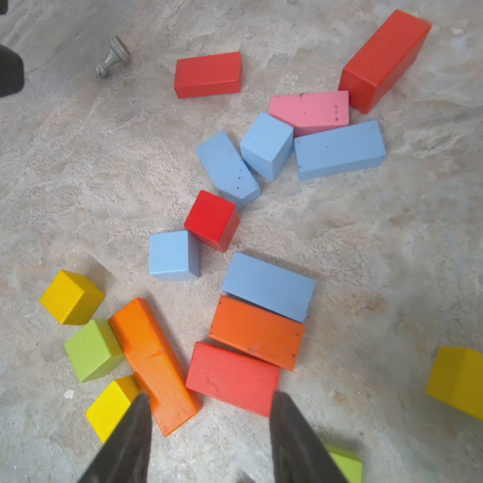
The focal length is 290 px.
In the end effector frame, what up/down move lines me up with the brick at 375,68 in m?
Up by 0.100 meters.
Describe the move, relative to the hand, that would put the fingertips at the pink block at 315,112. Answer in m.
Right by 0.082 meters, up by 0.071 meters, forward by 0.188 meters.
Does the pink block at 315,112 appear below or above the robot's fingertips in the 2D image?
Above.
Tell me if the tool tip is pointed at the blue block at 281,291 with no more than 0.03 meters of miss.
No.
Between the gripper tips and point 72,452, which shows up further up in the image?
The gripper tips.
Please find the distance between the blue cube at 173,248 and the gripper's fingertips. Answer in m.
0.131 meters.
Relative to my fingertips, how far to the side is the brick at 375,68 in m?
Right by 0.119 meters.
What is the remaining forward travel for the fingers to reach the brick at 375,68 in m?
0.181 meters.
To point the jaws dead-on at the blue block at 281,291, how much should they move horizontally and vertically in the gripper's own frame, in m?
Right by 0.048 meters, down by 0.032 meters.
